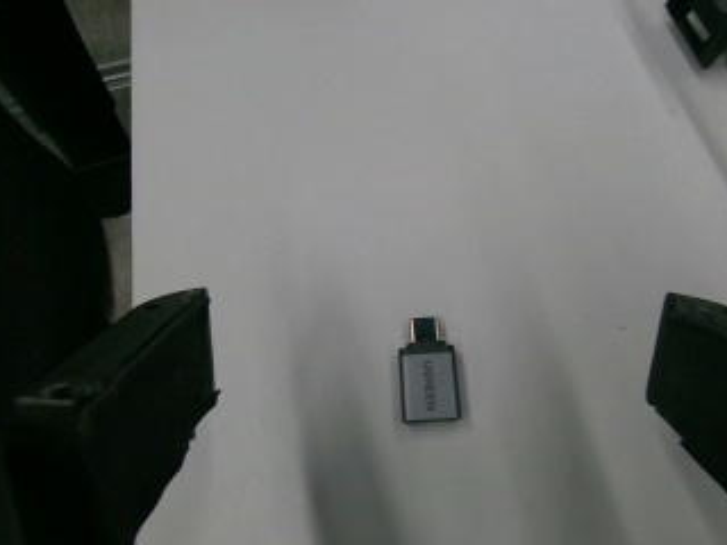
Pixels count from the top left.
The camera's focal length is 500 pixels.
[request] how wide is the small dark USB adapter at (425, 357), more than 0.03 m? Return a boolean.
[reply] False
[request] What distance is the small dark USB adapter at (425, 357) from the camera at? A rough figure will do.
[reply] Approx. 0.12 m.
